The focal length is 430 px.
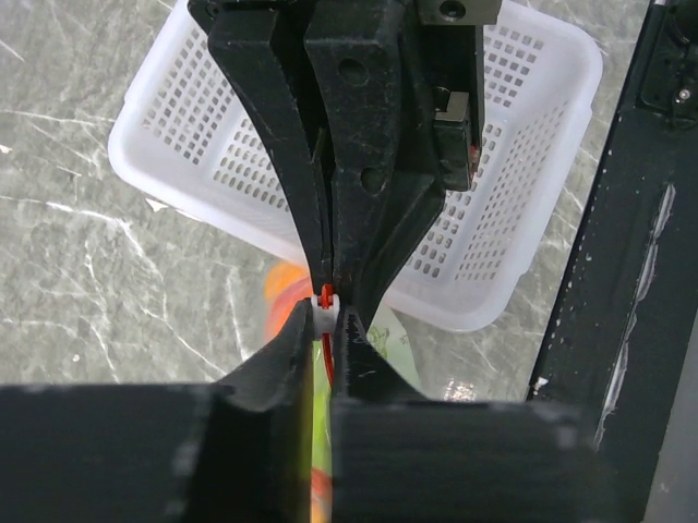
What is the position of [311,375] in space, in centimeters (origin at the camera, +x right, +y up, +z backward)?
(-0.7, -2.2, -8.6)

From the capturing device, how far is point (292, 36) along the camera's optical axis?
0.349 feet

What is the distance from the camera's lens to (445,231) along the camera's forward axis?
424 millimetres

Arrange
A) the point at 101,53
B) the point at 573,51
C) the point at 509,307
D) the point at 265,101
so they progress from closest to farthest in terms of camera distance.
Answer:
the point at 265,101 → the point at 573,51 → the point at 509,307 → the point at 101,53

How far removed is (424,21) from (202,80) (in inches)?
13.50

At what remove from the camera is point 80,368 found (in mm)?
433

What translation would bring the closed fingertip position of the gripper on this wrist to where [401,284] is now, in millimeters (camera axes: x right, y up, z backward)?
(59, -3, -269)

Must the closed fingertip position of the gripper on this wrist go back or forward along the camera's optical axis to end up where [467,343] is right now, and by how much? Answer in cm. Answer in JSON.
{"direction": "forward", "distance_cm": 26.1}

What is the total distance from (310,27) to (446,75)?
53 mm

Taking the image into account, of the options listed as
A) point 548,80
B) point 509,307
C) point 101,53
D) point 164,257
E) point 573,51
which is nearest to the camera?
point 573,51

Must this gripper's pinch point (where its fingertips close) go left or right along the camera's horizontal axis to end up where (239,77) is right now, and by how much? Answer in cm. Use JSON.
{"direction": "left", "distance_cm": 2.3}

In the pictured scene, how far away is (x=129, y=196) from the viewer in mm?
457

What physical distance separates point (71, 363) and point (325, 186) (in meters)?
0.428

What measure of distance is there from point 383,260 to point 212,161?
12.95 inches

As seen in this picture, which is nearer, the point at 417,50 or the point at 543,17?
the point at 417,50

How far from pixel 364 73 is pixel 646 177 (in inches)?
17.11

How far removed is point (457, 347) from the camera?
16.14 inches

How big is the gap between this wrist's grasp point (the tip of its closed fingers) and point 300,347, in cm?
4.8

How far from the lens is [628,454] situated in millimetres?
380

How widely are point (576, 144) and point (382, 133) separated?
0.902ft

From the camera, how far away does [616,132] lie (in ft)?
1.401

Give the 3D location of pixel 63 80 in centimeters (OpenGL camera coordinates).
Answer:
(-32.6, 21.2, -48.4)

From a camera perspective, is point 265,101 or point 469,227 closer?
point 265,101

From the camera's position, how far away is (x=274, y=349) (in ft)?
0.329

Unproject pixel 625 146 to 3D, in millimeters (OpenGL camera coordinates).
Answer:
(279, 118, -424)

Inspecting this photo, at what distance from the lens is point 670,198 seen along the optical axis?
410 millimetres

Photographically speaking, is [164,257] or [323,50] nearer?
[323,50]
